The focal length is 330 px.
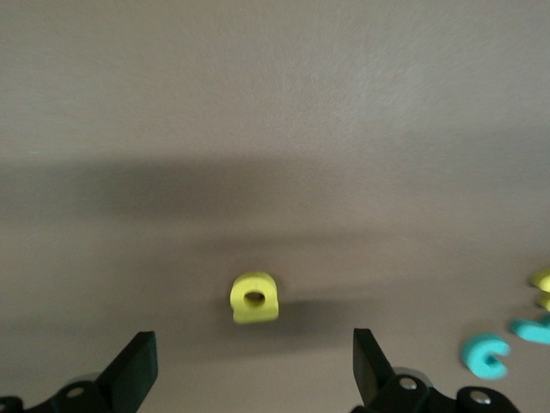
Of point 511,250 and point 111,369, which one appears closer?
point 111,369

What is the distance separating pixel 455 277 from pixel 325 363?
0.292 feet

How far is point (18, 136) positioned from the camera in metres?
0.158

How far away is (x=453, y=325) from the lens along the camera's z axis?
19.2 cm

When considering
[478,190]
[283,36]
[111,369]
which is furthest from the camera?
[478,190]

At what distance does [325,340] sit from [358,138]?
11.4 centimetres

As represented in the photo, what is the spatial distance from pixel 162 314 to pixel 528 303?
0.682 feet

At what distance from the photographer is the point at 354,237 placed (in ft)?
0.579

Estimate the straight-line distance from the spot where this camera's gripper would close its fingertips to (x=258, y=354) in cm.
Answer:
3.4

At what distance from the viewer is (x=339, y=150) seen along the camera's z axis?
16.5cm

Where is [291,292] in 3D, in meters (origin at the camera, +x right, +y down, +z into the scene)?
(0.008, 0.045, 0.183)

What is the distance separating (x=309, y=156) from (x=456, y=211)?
0.084 m

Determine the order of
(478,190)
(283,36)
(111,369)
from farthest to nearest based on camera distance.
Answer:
(478,190) → (283,36) → (111,369)

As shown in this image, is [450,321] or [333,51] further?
[450,321]

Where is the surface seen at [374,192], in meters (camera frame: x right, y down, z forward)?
(0.050, -0.009, 0.171)

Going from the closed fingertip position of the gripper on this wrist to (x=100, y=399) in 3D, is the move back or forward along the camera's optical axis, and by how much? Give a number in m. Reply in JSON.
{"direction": "back", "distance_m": 0.066}

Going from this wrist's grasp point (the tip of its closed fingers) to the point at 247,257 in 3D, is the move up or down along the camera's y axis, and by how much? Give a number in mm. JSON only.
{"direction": "up", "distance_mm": 37}

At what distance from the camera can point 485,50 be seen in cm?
15.7

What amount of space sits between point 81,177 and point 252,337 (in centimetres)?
12.4

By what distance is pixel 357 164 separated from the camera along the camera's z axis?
16.8 cm

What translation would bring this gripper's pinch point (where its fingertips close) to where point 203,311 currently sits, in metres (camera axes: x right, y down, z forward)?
(-0.031, -0.006, 0.019)

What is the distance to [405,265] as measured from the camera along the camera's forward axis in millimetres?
182

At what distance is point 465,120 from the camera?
6.48 inches

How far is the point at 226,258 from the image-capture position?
0.580ft

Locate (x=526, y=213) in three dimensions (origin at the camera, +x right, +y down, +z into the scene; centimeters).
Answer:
(13.4, 0.2, 17.7)

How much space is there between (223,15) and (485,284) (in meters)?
0.195
